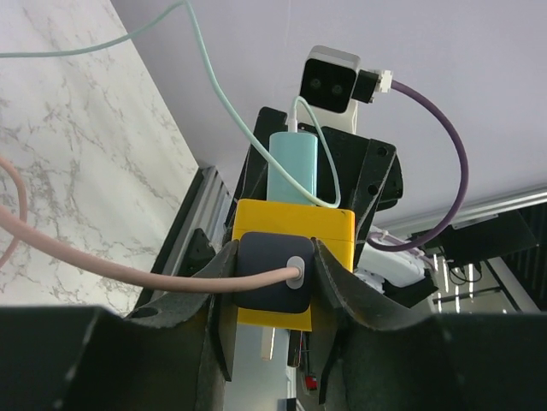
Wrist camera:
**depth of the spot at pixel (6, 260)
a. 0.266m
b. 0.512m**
a

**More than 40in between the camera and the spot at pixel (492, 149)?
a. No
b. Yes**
a

